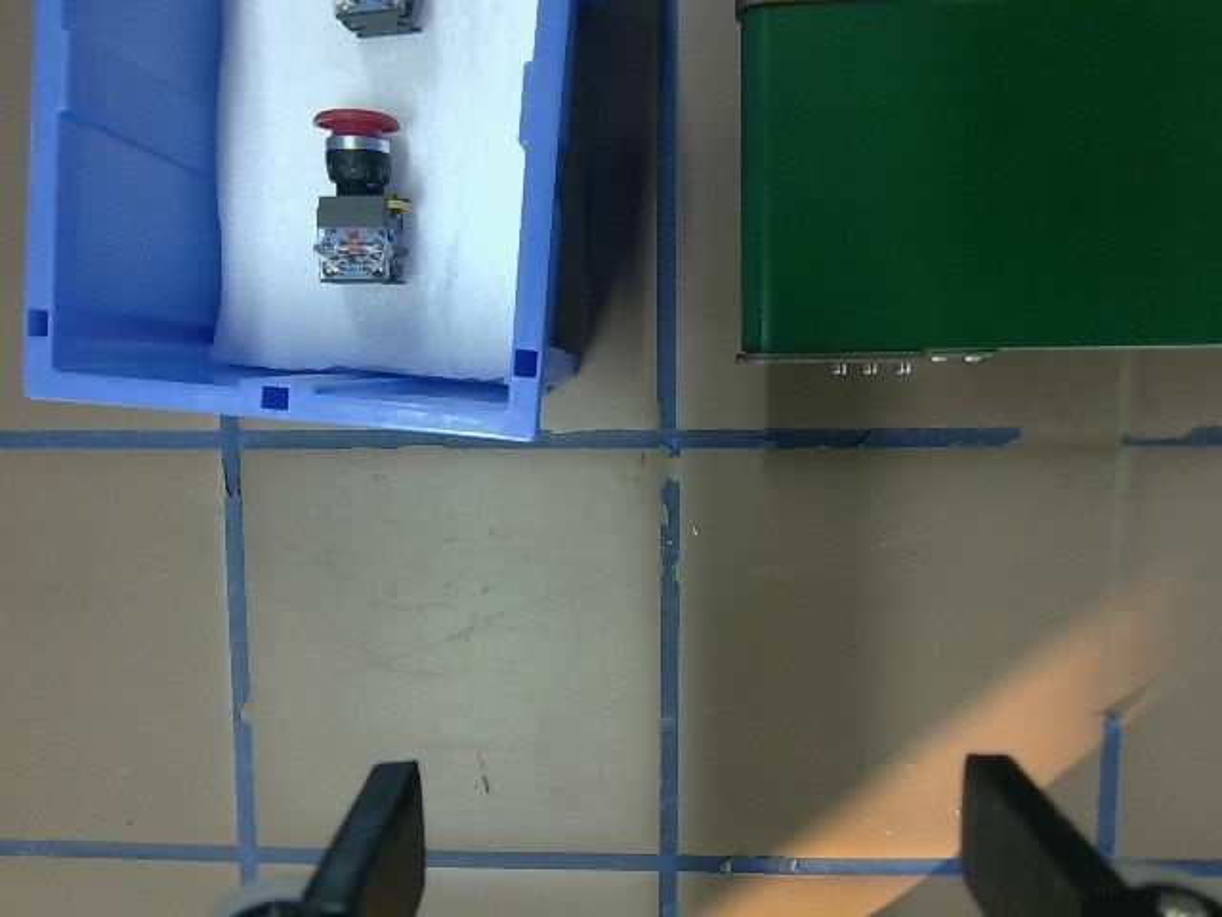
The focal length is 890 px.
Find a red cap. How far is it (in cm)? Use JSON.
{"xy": [346, 123], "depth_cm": 40.5}
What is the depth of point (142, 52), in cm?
37.9
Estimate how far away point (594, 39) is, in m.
0.455
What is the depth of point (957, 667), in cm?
48.1
